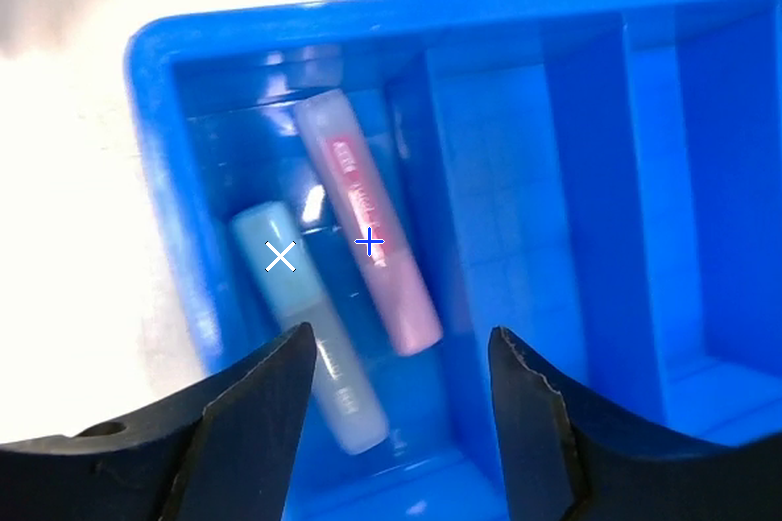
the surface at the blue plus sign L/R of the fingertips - Left
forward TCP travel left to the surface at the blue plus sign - 6.7cm
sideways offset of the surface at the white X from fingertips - Left 5.0cm
